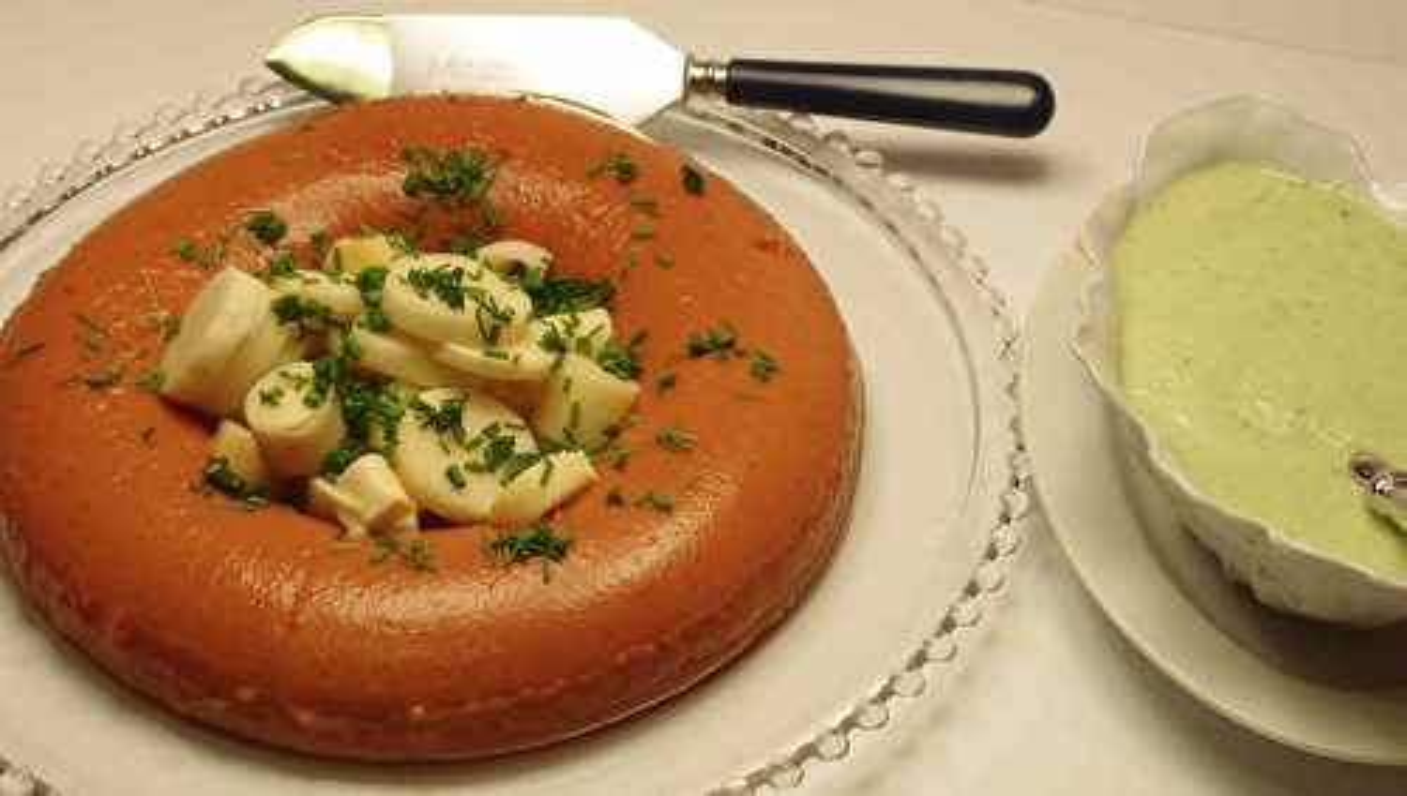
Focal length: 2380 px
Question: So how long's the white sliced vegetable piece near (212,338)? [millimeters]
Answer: About 38 millimeters.

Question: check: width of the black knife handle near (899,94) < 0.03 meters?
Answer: yes

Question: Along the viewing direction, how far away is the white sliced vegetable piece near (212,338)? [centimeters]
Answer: Its depth is about 62.5 centimeters.

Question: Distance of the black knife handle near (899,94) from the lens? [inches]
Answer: Somewhere near 29.8 inches.

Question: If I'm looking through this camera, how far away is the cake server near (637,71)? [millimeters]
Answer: Depth: 753 millimeters.

